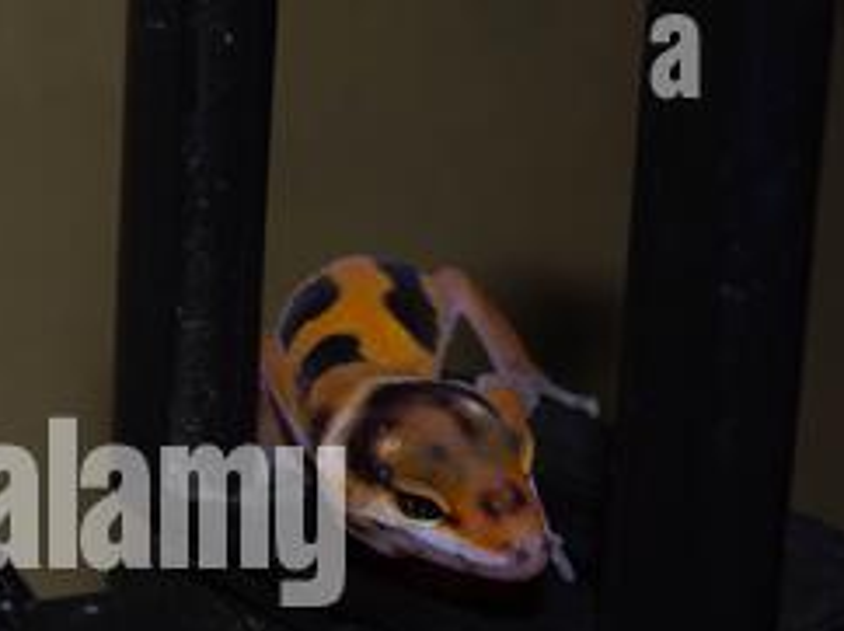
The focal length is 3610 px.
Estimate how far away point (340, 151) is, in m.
0.427
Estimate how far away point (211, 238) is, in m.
0.314
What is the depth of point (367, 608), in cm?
30.5
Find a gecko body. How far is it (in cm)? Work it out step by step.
Position in the image: (416, 416)
Opposite edges: (312, 277), (538, 573)
Apparent span = √((538 - 312)² + (573 - 277)²) = 372 px
True span ≈ 3.2 cm
Distance from the camera = focal length × true span / apparent span = 3610 × 3.2 / 372 = 31.1 cm
